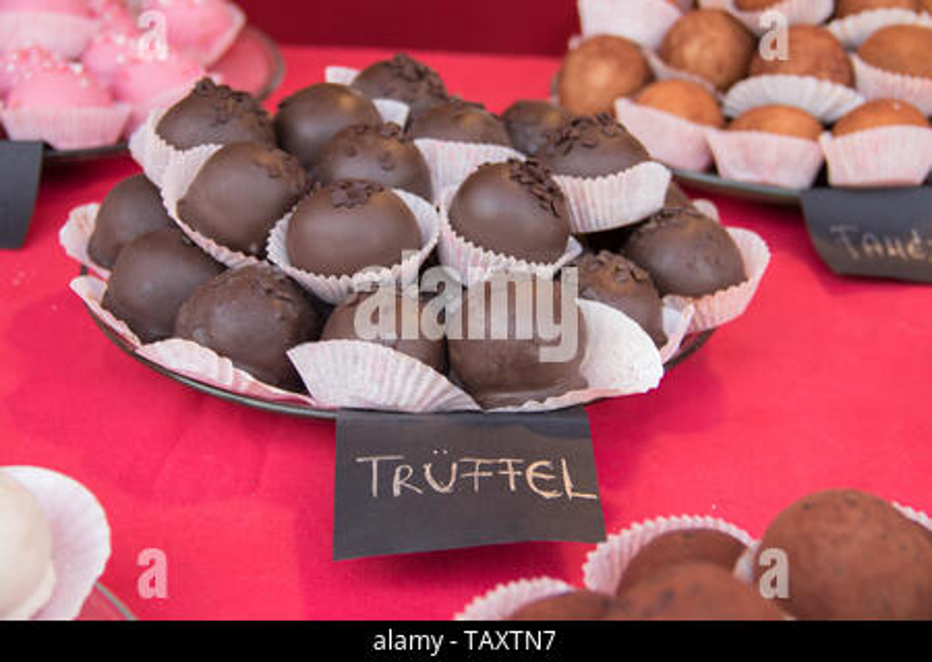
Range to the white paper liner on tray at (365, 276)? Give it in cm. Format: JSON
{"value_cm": 44.6}
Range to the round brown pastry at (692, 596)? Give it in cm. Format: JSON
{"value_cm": 31.0}
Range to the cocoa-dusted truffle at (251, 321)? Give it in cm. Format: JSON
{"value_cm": 43.4}
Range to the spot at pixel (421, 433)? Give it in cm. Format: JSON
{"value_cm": 42.2}
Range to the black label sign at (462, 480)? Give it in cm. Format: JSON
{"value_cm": 40.8}
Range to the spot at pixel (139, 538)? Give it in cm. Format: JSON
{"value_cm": 40.6}
